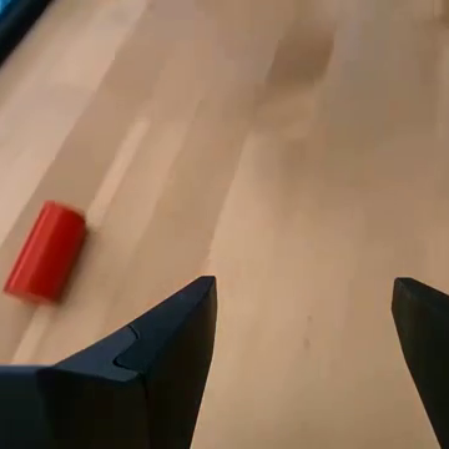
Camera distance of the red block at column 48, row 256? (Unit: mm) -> Roughly 241mm.
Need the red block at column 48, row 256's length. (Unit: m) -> Looks like 0.060m.
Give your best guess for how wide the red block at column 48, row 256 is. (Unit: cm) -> 2.9cm, roughly.
